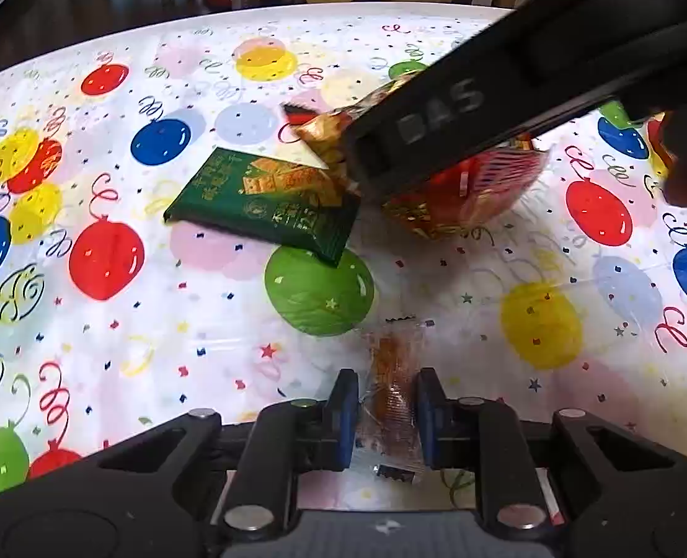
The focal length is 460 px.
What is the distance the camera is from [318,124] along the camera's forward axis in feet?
0.55

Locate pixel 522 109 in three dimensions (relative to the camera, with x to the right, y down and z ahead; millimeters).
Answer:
(31, -30, 74)

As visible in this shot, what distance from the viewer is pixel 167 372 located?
0.17 m

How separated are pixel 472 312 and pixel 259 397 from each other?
0.311ft

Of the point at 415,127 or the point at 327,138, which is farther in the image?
the point at 327,138

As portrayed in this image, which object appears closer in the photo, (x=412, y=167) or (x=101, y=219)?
(x=412, y=167)

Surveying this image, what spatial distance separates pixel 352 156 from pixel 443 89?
0.03m

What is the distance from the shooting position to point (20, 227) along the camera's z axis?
210mm

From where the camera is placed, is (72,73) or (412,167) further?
(72,73)

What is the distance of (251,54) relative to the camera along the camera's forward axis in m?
0.32

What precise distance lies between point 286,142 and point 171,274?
105 mm

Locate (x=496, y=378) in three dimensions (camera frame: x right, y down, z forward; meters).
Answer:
(0.060, 0.040, 0.175)

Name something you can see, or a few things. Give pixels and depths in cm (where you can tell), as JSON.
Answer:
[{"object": "small clear-wrapped orange snack", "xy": [390, 384]}, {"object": "balloon tablecloth", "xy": [111, 327], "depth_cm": 17.9}, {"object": "green packet", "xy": [266, 203], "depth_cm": 21.0}, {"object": "bag", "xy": [465, 198], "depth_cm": 16.0}]

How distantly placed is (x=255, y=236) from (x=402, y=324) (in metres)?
0.08

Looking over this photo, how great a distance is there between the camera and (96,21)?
2.03m

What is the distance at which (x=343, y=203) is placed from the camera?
22.1cm

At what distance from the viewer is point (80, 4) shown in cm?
220.8

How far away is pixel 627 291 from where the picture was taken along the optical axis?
0.664 ft
